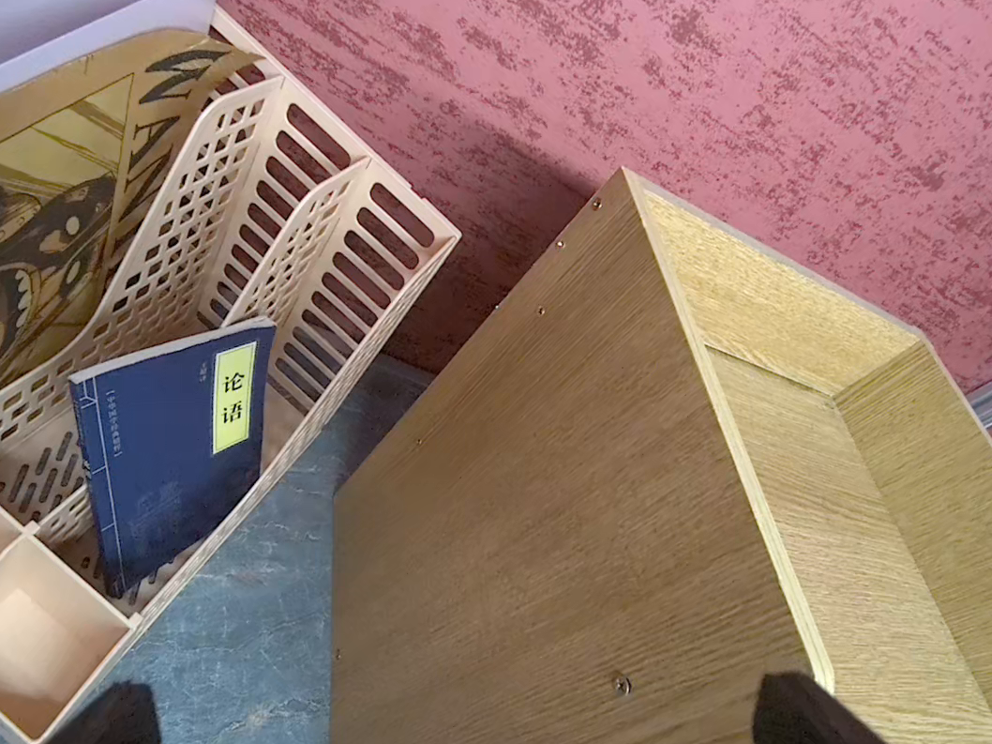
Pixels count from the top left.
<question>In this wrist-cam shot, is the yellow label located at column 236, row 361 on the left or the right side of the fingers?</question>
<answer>left</answer>
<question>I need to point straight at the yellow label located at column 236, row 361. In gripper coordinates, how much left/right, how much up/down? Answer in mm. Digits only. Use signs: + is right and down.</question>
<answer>-155, 119</answer>
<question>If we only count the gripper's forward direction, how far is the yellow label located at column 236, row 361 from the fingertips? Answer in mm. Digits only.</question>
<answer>331</answer>
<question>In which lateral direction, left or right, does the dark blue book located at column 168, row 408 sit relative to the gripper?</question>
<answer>left</answer>
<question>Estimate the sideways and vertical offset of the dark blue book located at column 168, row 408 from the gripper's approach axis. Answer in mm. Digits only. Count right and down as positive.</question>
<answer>-193, 135</answer>
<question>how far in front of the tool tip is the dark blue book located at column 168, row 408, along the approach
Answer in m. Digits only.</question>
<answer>0.298</answer>
